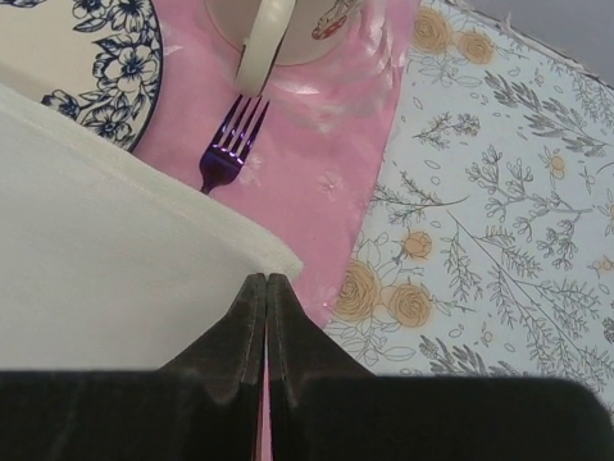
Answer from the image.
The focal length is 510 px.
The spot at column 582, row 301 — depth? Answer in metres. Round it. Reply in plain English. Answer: The camera is separated from the spot at column 582, row 301 by 0.36 m.
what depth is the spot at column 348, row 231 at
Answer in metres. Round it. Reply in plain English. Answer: The z-distance from the camera to the spot at column 348, row 231 is 0.31 m.
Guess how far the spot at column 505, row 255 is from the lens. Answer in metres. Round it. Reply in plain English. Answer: From the viewpoint of this photo, the spot at column 505, row 255 is 0.35 m away.
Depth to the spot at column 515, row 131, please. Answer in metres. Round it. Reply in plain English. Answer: The range from the camera to the spot at column 515, row 131 is 0.37 m.
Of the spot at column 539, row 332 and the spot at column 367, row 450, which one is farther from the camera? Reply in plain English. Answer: Of the spot at column 367, row 450 and the spot at column 539, row 332, the more distant from the viewpoint is the spot at column 539, row 332.
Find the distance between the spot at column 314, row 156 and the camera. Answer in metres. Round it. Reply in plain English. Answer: Relative to the camera, the spot at column 314, row 156 sits at a depth of 0.31 m.
